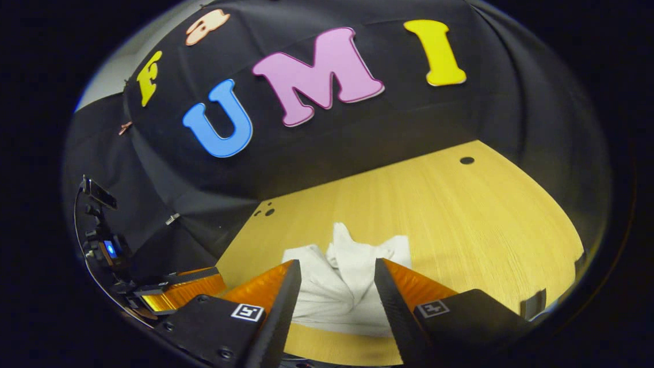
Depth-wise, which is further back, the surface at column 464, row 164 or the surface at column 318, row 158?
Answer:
surface at column 318, row 158
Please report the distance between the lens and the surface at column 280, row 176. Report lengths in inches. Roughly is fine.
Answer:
32
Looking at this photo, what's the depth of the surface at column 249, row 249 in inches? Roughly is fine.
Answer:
26
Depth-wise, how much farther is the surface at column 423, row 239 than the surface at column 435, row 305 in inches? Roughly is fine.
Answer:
12
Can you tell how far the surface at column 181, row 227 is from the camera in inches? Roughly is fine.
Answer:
32
